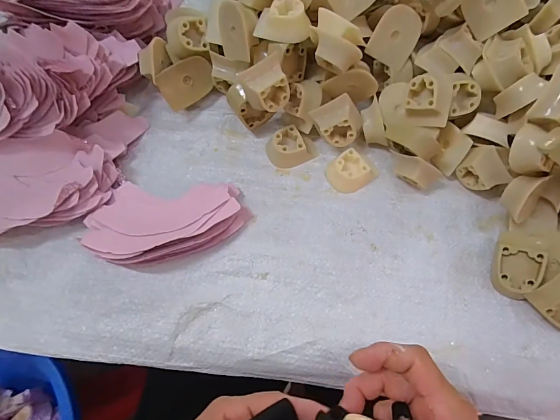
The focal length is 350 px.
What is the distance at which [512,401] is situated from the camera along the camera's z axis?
283mm

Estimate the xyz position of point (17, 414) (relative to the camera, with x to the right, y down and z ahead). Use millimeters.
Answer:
(-325, 253, 449)

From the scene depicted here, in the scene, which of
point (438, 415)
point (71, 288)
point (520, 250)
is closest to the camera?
point (438, 415)

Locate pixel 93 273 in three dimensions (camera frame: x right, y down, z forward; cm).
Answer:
(-16.9, 5.8, 32.7)

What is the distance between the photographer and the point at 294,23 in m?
0.304

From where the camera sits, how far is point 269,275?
12.68 inches

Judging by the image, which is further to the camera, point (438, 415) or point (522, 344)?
point (522, 344)

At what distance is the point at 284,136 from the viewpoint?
35.8 cm

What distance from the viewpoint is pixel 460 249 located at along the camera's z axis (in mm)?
323

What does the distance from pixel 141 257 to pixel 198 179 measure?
95 mm

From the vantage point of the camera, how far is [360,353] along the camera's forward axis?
9.08 inches

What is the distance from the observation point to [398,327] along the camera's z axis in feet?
0.984

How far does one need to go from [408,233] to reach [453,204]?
57 millimetres

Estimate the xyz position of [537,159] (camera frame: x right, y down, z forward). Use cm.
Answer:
(20.9, -4.1, 27.2)

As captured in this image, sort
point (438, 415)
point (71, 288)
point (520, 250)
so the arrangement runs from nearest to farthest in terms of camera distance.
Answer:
point (438, 415) < point (520, 250) < point (71, 288)

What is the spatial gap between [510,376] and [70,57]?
47.2 cm

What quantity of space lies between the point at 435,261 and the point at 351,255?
79 mm

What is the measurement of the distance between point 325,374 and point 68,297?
0.778ft

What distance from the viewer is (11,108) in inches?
11.82

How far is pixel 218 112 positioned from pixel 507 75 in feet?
0.914

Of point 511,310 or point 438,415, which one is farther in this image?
point 511,310

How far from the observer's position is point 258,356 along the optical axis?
297 millimetres
